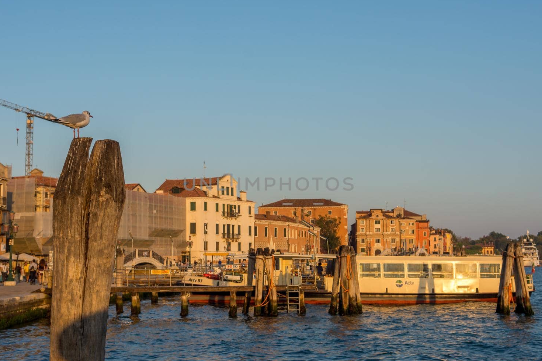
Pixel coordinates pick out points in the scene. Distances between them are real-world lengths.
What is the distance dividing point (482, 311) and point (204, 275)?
1931 centimetres

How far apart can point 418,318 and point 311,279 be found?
10763 millimetres

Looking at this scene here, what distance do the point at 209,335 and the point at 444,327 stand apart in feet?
33.7

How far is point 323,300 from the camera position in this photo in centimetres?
3665

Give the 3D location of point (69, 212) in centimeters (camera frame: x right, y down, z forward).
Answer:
(-191, 31, 591)

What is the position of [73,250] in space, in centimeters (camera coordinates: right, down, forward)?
(-186, 66, 585)

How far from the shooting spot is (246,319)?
29.8 m

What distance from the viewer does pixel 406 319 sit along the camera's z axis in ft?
98.6

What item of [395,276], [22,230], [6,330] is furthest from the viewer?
[22,230]

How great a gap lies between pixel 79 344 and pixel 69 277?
2.09ft

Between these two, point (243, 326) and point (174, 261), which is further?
point (174, 261)

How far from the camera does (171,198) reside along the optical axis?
69929 millimetres

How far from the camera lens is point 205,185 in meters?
77.0

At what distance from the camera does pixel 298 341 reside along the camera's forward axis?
23.0 m

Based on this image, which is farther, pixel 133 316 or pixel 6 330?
pixel 133 316

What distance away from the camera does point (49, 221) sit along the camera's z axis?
57712 millimetres

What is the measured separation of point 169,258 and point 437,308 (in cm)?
3770

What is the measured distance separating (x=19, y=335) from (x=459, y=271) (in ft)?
82.0

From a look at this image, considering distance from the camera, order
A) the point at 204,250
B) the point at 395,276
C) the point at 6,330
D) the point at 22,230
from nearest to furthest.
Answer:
the point at 6,330 → the point at 395,276 → the point at 22,230 → the point at 204,250

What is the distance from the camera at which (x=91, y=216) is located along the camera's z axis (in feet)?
19.3

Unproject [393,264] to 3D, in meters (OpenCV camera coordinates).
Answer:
(7.18, 4.91, 36.56)

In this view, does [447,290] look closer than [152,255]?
Yes

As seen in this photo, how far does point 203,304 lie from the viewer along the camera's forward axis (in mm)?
37985
